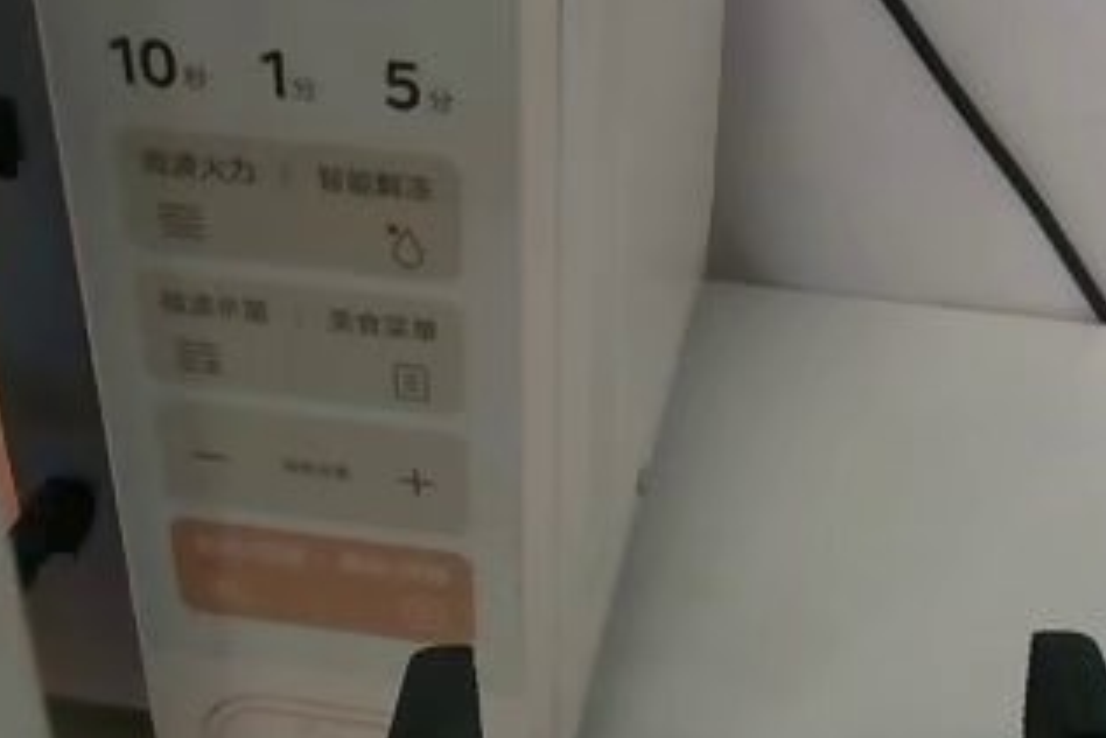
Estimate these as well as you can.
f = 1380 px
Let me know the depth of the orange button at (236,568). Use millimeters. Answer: around 264 mm
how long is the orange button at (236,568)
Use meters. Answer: around 0.059 m
